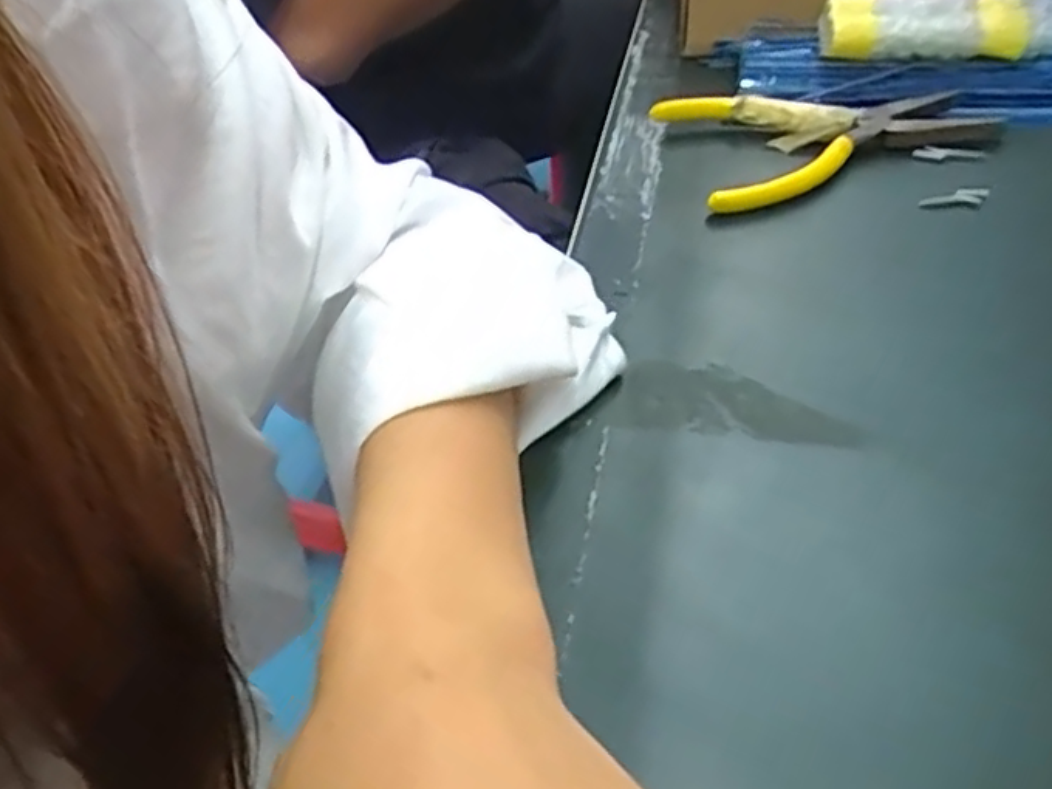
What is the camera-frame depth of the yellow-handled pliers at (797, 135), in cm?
40.8
